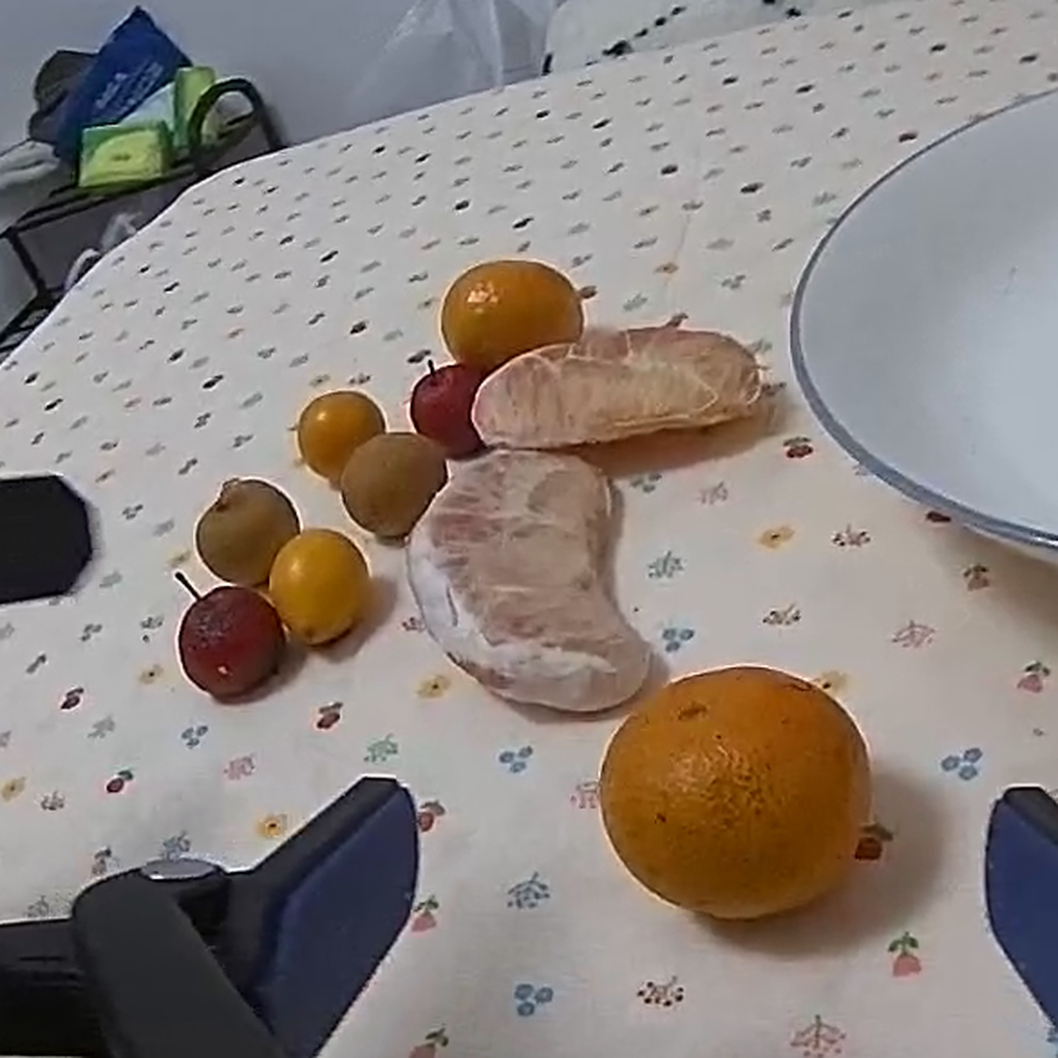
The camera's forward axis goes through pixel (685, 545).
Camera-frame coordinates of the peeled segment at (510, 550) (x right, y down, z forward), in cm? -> -4.1, 1.4, 29.0
